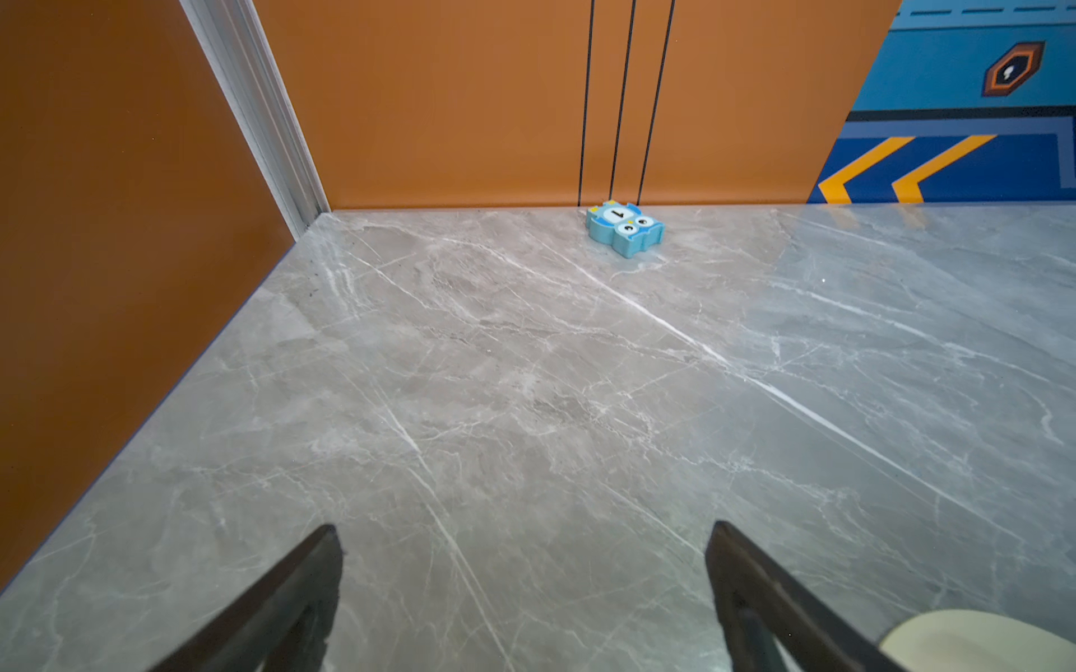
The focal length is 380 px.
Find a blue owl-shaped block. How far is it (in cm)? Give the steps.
Location: (618, 225)
Edge pixels: (590, 209), (653, 244)
Size in the image = √((653 − 590)² + (244 − 209)²) = 72 px
Actual size ≈ 7.5 cm
Depth = focal length × actual size ÷ size in the image = 380 × 7.5 ÷ 72 = 39.6 cm
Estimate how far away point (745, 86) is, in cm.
38.3
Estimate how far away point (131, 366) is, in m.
0.273
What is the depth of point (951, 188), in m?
0.437
